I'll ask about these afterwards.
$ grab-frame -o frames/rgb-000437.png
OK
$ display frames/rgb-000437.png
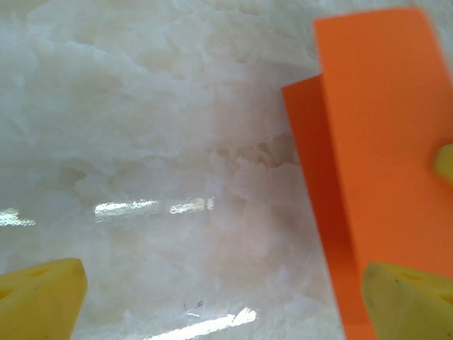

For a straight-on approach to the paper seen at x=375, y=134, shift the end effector 7 centimeters to the right and 3 centimeters up.
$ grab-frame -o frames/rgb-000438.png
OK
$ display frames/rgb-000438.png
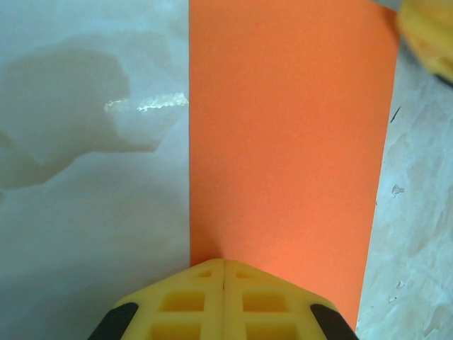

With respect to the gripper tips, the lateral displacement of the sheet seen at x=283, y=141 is 2 centimeters to the right.
